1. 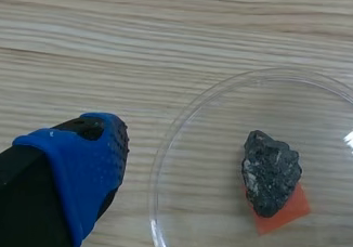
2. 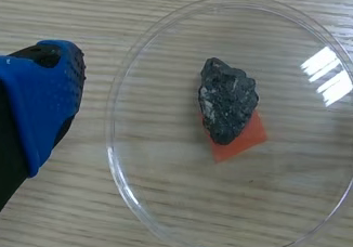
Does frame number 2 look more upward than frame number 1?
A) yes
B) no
B) no
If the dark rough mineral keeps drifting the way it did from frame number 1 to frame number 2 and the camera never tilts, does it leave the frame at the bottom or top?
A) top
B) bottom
A) top
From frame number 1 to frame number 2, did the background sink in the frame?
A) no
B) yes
A) no
